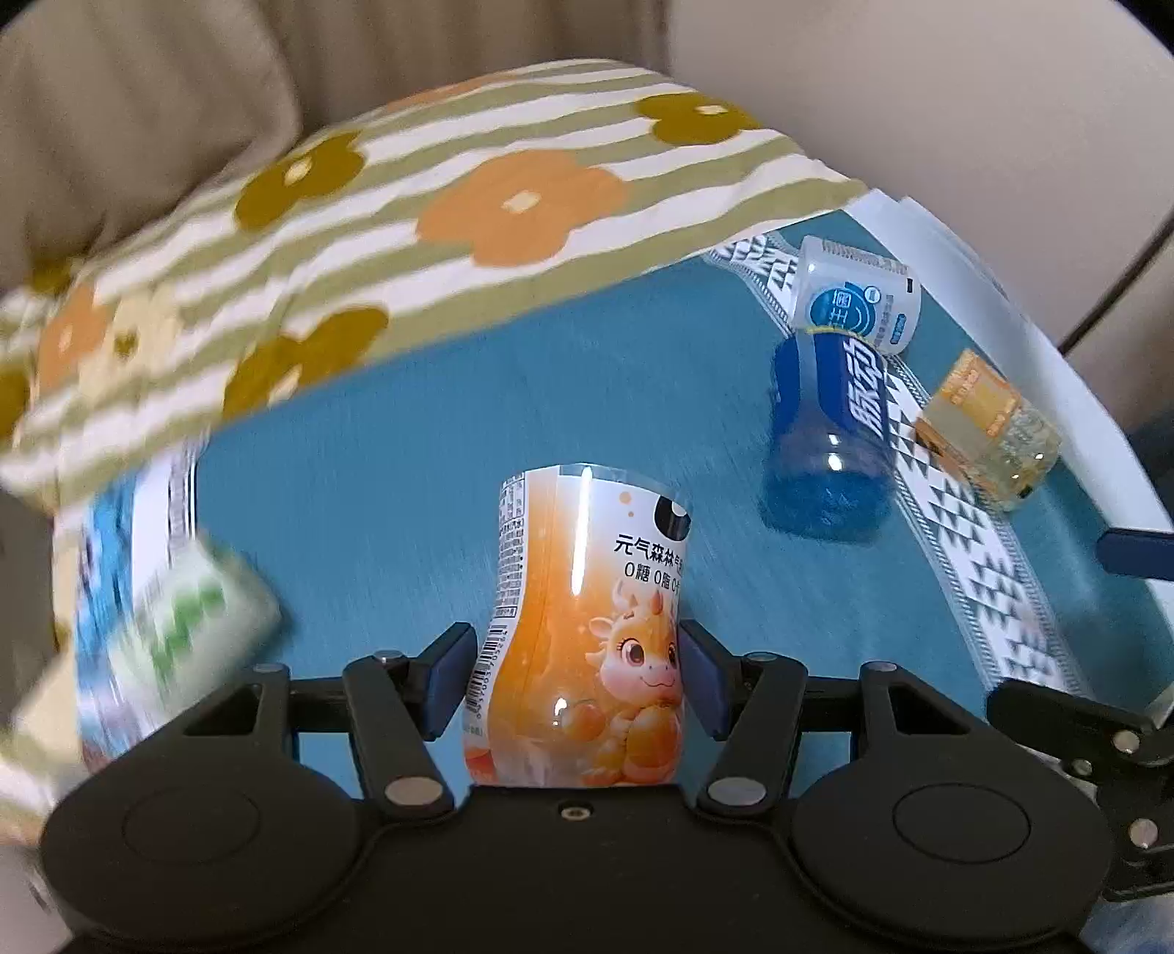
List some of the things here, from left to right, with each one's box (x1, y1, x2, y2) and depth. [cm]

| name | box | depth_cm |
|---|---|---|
| striped floral cloth | [0, 60, 864, 509] | 67.8 |
| blue plastic bottle | [762, 329, 893, 540] | 21.0 |
| clear white bottle | [792, 236, 922, 354] | 26.2 |

